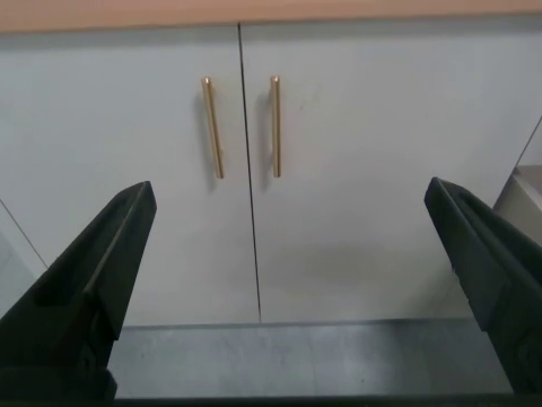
the point at <445, 329> z-depth:
88.7 cm.
the point at <387, 79> to the point at <216, 389> dist:
69.6 cm.
lens-to-point at <383, 135> distance:
48.6 cm.
